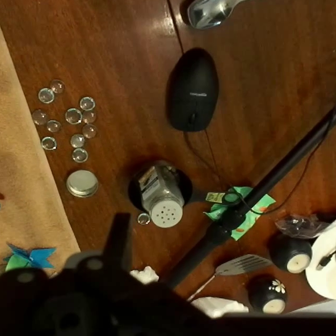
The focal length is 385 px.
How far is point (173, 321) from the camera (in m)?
0.085
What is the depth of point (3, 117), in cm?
48.7
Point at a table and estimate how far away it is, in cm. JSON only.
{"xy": [122, 64], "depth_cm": 48.4}
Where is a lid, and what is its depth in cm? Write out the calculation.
Position in the image: (82, 184)
Edge pixels: (65, 183), (98, 183)
Size in pixels = 98 - 65 = 33 px
Actual size ~ 4.6 cm
Depth = focal length * actual size / size in pixels = 385 * 4.6 / 33 = 53.7 cm
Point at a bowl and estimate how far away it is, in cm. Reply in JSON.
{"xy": [135, 192], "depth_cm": 54.3}
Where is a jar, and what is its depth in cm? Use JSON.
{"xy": [158, 188], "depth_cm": 48.8}
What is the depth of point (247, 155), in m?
0.582
